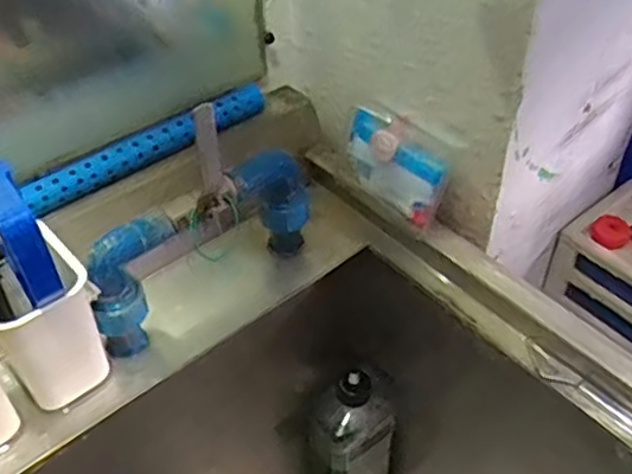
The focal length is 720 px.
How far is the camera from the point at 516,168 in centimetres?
58.6

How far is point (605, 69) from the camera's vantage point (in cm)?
60.4

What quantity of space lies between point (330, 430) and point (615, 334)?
0.323m

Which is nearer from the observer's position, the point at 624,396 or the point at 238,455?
the point at 624,396

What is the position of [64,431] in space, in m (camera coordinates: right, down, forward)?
(-0.184, 0.143, 0.536)

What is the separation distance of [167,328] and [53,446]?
0.120m

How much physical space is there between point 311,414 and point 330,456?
0.155 feet

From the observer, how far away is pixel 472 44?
52.7 cm

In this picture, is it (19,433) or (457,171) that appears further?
(457,171)

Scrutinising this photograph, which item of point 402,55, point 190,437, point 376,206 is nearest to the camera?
point 402,55

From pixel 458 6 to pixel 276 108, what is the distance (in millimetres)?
226

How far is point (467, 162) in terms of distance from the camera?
1.955 feet

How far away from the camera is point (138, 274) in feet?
1.782

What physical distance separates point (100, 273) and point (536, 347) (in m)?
0.335

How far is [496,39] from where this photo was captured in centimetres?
50.9

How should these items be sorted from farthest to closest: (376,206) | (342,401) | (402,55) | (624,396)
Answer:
(342,401), (376,206), (402,55), (624,396)

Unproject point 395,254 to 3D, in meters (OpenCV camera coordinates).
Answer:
(0.072, 0.015, 0.641)

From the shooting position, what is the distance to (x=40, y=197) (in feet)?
1.895

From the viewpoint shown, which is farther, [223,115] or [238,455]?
[238,455]

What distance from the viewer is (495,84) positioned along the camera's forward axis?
531 millimetres

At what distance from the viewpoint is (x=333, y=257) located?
0.653m

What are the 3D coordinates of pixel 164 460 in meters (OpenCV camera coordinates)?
(-0.175, 0.260, 0.843)
